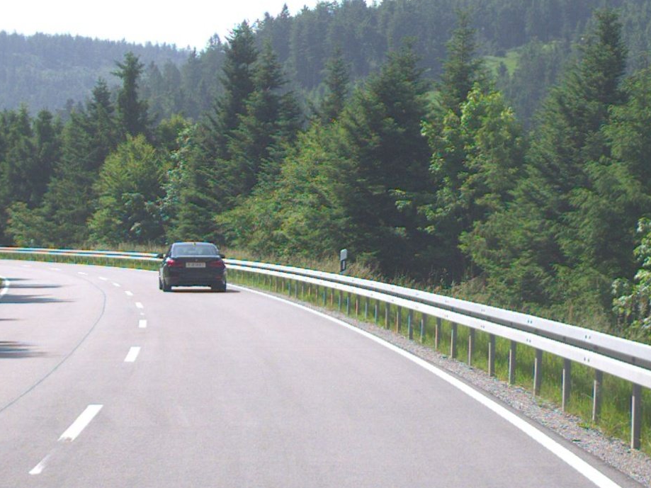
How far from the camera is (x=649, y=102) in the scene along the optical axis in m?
67.3

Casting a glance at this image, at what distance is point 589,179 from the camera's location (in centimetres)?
6660

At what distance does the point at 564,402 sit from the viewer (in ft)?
76.4

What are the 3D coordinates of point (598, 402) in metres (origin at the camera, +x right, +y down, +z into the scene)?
(2.55, 1.47, 22.59)

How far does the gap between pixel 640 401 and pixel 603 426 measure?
0.49 m

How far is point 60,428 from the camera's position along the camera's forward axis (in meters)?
19.6

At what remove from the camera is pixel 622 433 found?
20.0 metres

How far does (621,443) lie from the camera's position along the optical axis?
19.2 metres

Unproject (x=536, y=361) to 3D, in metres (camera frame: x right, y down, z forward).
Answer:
(2.35, 1.30, 26.97)

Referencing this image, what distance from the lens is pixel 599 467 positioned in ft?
53.6

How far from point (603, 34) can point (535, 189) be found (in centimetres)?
660

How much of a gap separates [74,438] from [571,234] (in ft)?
158

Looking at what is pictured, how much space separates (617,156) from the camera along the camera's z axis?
217 feet

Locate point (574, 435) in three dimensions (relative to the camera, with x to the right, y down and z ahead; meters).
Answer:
(1.97, 1.51, 19.21)

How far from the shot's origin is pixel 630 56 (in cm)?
6640
